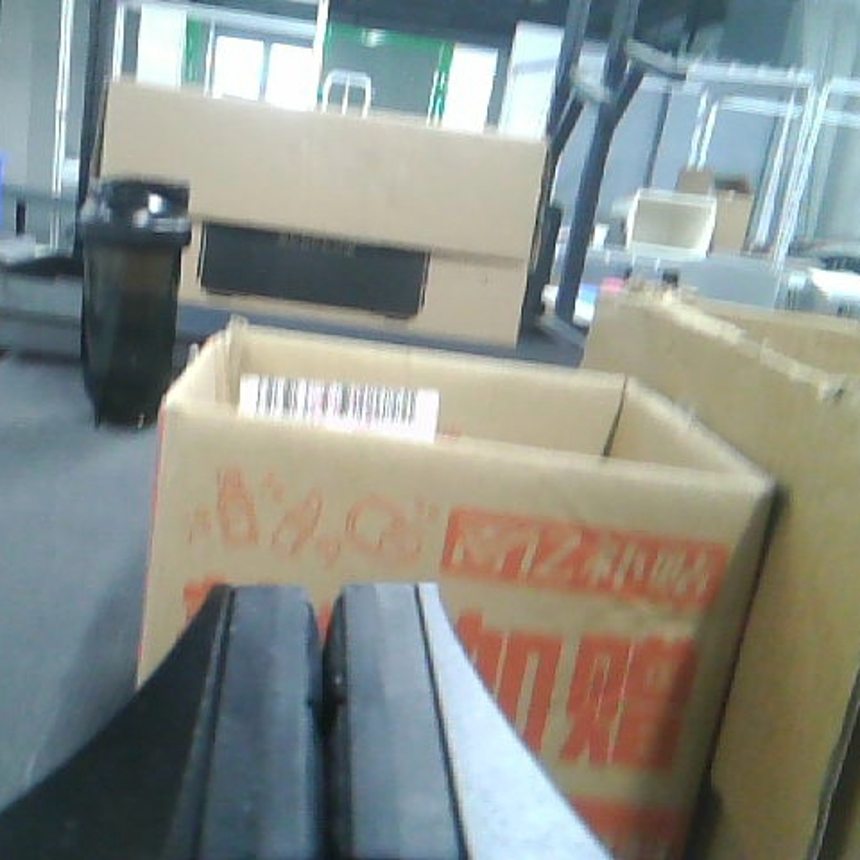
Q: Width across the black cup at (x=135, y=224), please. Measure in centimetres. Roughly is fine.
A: Somewhere near 8cm.
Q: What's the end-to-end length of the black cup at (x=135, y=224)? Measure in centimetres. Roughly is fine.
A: I'd put the black cup at (x=135, y=224) at 21cm.
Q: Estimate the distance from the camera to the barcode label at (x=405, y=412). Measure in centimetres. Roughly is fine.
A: Its depth is about 45cm.
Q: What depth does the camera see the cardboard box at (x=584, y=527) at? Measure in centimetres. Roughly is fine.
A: 30cm from the camera.
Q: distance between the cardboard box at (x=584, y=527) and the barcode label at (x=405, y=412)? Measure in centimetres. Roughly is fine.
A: It comes to 16cm.
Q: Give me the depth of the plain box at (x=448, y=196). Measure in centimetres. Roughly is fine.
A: 97cm or so.
